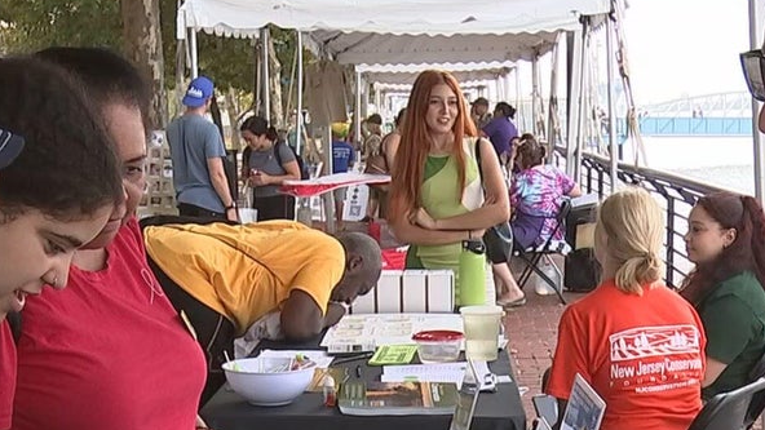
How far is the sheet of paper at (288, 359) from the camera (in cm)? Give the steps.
Edge pixels: (255, 357), (332, 358)
True size ≈ 26.0 cm
Size in pixels = √((332 − 255)² + (358 − 357)²) = 77 px
Focal length ≈ 1130 px
Distance = focal length × true size ÷ size in pixels = 1130 × 26.0 ÷ 77 = 381.6 cm
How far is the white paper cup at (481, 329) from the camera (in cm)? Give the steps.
Edge pixels: (484, 305), (483, 361)
True size ≈ 19.0 cm
Size in pixels = √((484 − 483)² + (361 − 305)²) = 56 px
Distance = focal length × true size ÷ size in pixels = 1130 × 19.0 ÷ 56 = 383.4 cm
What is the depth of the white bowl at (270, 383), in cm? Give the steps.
Edge pixels: (224, 376), (316, 369)
True size ≈ 27.9 cm
Size in pixels = √((316 − 224)² + (376 − 369)²) = 92 px
Distance = focal length × true size ÷ size in pixels = 1130 × 27.9 ÷ 92 = 342.7 cm
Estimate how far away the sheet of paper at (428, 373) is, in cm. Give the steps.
Edge pixels: (381, 374), (466, 373)
True size ≈ 27.5 cm
Size in pixels = √((466 − 381)² + (374 − 373)²) = 85 px
Distance = focal length × true size ÷ size in pixels = 1130 × 27.5 ÷ 85 = 365.6 cm
